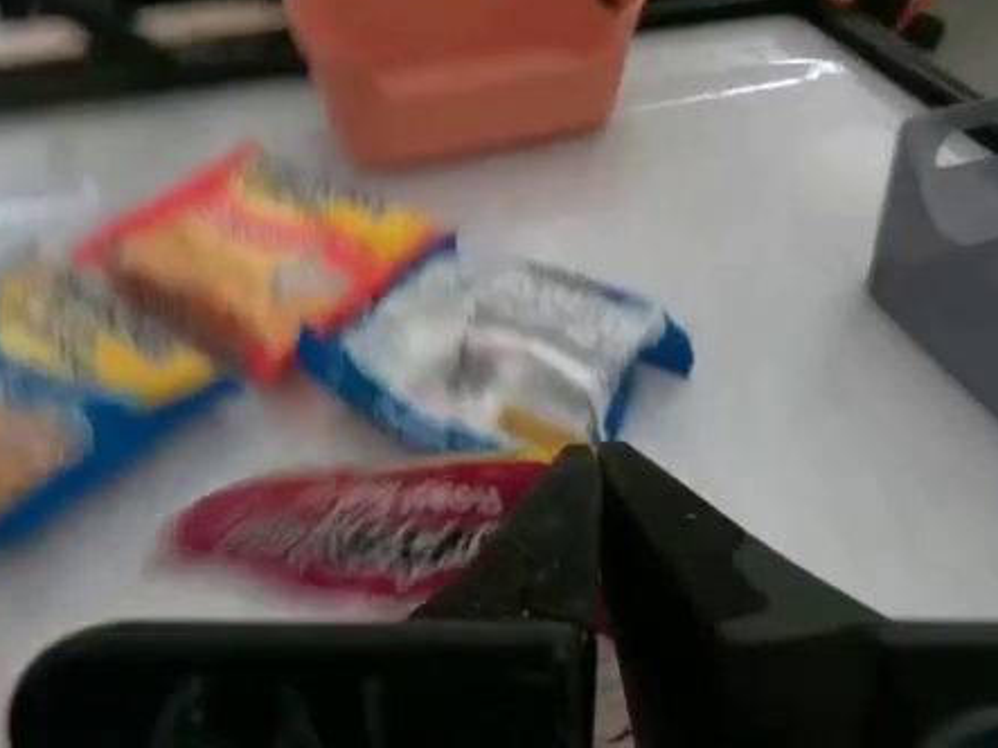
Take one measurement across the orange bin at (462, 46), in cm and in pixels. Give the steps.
Physical size ~ 18.3 cm
Opposite edges: (311, 71), (631, 31)
Size in the image = sqrt((631 - 311)**2 + (71 - 31)**2) = 322 px
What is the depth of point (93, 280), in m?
0.326
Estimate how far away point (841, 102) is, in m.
0.488
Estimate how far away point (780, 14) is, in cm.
60.0
